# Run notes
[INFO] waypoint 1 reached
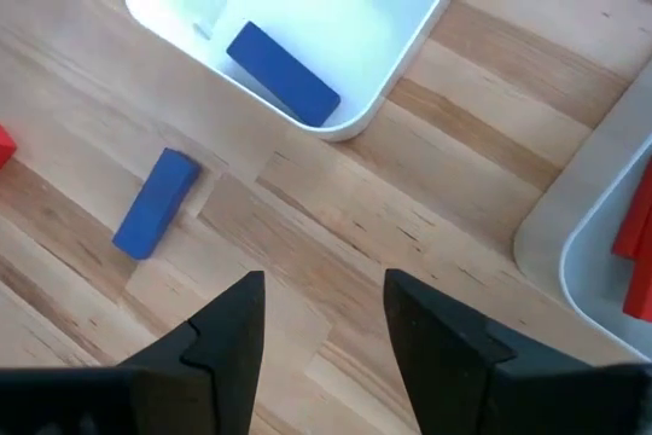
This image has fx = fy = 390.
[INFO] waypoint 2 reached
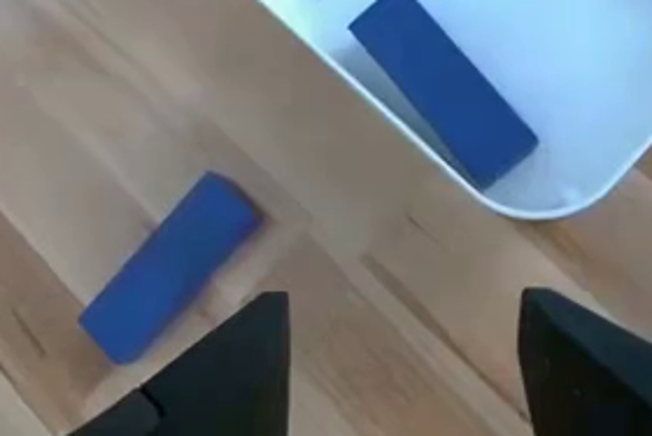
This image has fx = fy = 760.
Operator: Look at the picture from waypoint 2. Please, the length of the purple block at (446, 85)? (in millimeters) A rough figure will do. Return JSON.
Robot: {"answer_mm": 75}
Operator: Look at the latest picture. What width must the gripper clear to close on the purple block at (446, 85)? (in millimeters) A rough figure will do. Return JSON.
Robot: {"answer_mm": 25}
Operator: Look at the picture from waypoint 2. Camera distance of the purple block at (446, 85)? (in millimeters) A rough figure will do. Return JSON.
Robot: {"answer_mm": 261}
